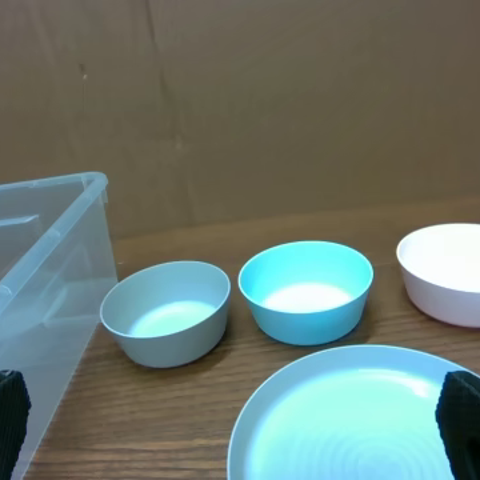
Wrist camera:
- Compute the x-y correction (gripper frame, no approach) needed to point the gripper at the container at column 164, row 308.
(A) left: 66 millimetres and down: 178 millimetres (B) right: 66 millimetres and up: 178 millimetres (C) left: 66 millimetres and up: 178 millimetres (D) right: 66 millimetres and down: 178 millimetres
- A
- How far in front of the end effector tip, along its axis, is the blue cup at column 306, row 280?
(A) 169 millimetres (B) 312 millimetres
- B
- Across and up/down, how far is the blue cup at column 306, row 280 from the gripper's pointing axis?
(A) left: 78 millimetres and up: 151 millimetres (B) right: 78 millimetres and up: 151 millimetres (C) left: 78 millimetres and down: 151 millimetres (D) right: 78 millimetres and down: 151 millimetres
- D
